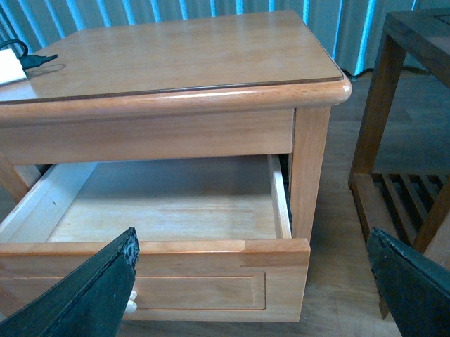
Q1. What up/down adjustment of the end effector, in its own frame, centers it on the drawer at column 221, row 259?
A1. Looks like 123 millimeters down.

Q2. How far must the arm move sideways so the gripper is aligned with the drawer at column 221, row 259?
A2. Best guess: 12 millimeters to the left.

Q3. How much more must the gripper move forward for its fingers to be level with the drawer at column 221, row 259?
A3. Estimated 101 millimeters.

